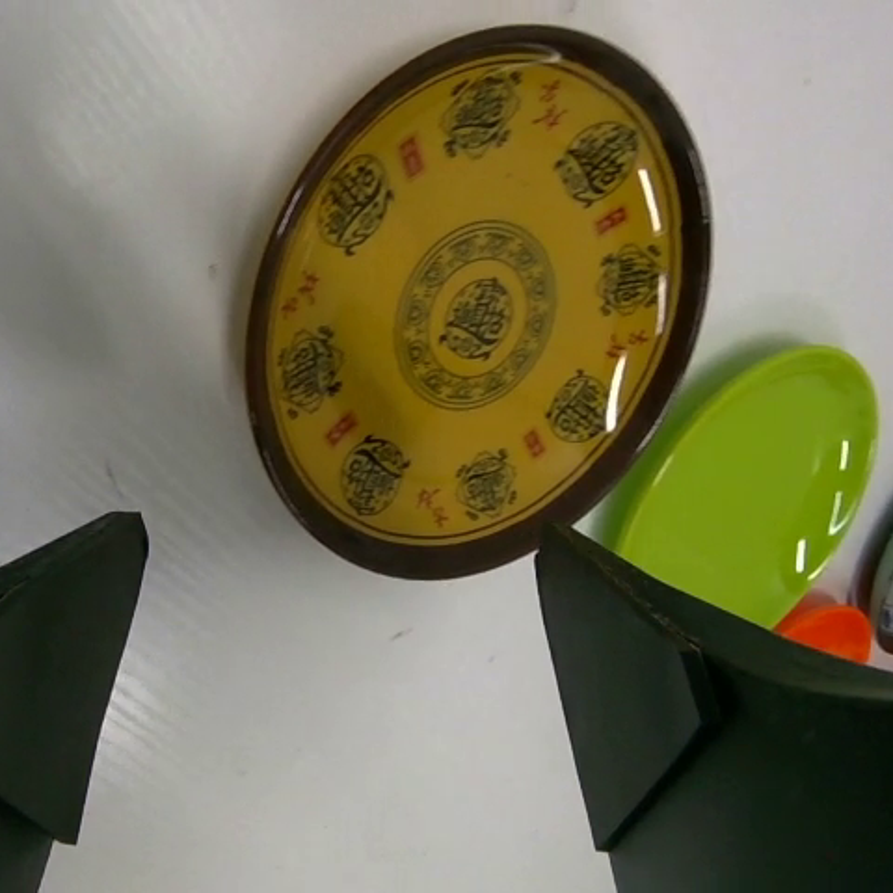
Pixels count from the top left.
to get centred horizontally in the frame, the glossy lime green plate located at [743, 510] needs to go left.
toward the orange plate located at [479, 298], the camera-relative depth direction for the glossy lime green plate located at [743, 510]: closer
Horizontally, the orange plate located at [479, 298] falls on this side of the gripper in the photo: right
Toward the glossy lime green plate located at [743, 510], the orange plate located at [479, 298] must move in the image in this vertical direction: down.
